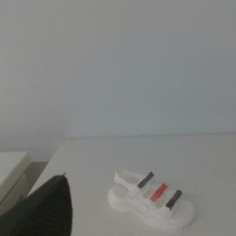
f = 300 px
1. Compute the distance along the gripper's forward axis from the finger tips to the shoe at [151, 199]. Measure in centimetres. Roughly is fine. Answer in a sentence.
The forward offset of the shoe at [151, 199] from the gripper's fingertips along the gripper's pointing direction is 22 centimetres.
